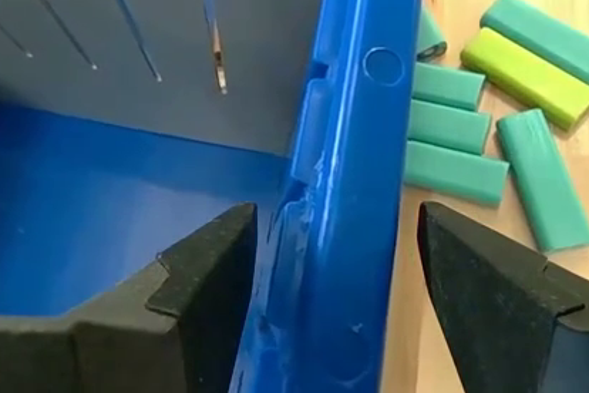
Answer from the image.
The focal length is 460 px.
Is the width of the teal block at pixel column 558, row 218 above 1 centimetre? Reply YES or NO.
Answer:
YES.
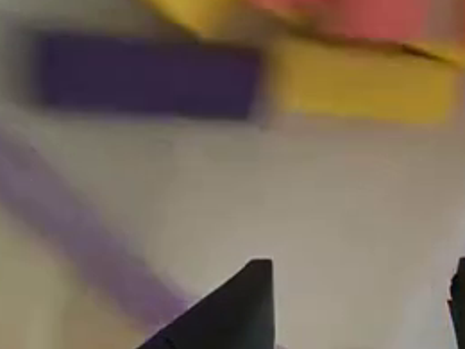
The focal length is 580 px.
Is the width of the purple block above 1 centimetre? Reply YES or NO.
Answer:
YES.
